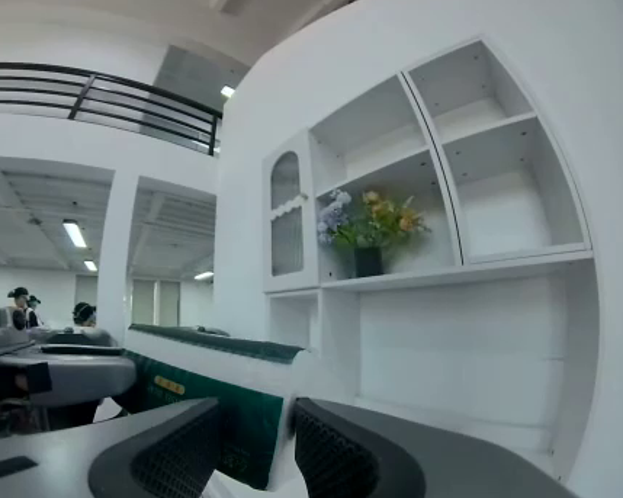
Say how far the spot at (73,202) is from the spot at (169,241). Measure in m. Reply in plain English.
Around 1.57 m, point to point.
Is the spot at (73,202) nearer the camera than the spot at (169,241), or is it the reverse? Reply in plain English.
It looks like the spot at (73,202) is nearer.
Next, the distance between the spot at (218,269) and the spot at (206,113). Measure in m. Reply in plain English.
Best guess: 2.06 m.
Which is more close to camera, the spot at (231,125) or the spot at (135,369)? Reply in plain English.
The spot at (135,369), by the look of it.
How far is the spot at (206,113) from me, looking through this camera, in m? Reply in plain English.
I'd say 2.41 m.
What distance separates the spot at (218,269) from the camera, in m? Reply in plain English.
It's 1.78 m away.
